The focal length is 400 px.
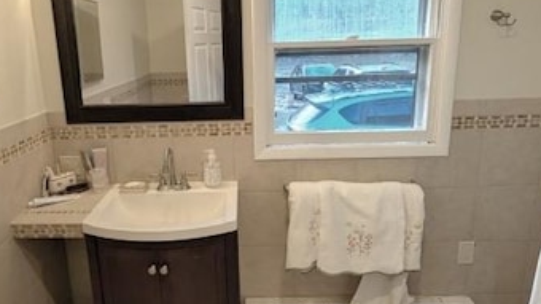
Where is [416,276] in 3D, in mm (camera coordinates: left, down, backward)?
(-709, 609, -2114)

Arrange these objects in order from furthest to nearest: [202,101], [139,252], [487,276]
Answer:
[487,276] → [202,101] → [139,252]

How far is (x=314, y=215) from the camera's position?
6.07 ft

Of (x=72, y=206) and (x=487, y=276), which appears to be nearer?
(x=72, y=206)

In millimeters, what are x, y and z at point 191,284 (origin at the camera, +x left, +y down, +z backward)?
(304, 491, -1509)

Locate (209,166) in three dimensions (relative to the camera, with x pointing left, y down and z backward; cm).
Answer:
(28, 6, -178)

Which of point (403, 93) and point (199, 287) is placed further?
point (403, 93)

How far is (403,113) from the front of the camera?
1.96 m

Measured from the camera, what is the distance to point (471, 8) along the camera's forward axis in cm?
175

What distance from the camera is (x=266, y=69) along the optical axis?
178 centimetres

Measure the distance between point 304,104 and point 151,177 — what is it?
2.65ft

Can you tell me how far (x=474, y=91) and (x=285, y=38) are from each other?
87 cm

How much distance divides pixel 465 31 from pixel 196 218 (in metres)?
1.41

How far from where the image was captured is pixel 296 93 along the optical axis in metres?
1.90

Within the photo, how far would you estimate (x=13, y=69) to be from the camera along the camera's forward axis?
4.84 ft

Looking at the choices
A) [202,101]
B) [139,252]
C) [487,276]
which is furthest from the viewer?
[487,276]

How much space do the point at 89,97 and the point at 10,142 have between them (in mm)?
405

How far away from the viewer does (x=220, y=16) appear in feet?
5.49

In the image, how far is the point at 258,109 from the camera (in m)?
1.81

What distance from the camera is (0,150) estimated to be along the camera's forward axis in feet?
4.52

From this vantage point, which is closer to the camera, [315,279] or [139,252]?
[139,252]

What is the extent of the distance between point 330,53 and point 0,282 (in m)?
1.62

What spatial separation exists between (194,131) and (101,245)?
0.64m
